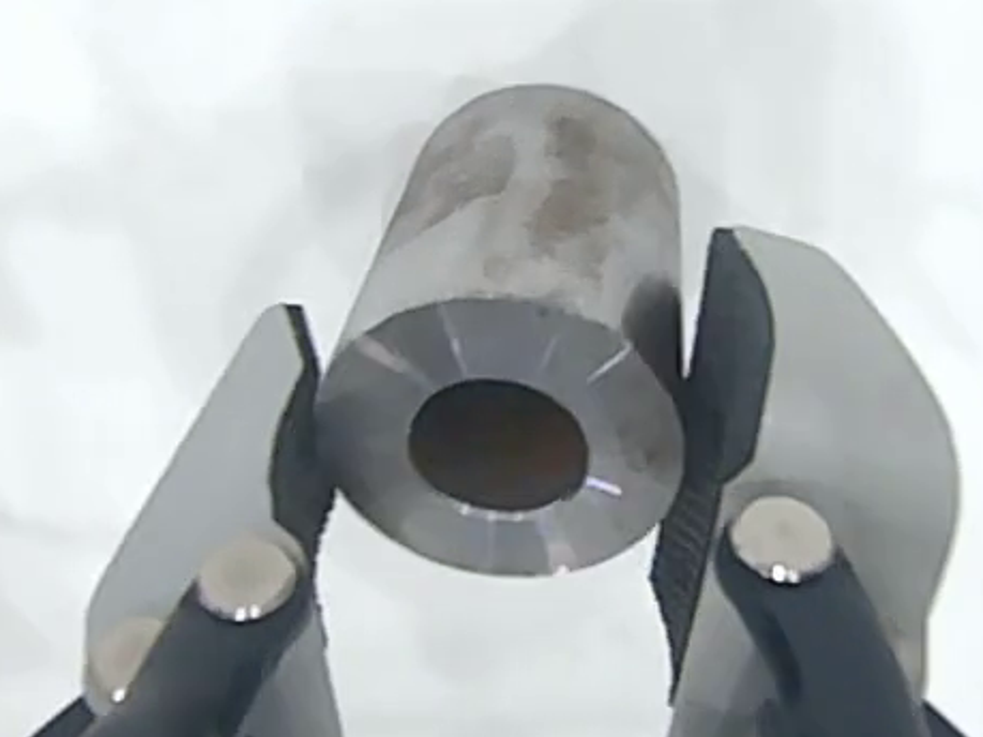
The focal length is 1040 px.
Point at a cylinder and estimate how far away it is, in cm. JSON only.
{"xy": [497, 414], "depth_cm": 10.6}
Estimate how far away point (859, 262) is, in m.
0.144
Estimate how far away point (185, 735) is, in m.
0.073
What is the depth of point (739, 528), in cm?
8.3
